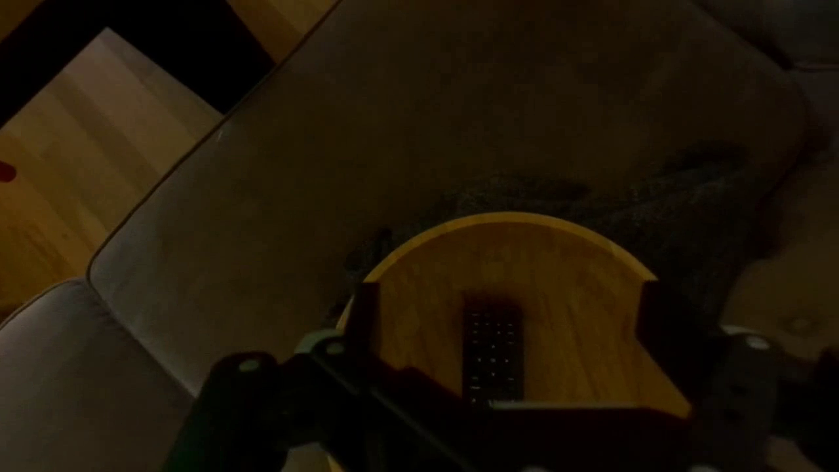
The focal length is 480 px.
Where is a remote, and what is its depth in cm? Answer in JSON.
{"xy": [493, 347], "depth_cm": 43.7}
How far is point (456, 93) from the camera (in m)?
0.573
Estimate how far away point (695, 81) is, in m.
0.561
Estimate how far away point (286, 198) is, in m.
0.580
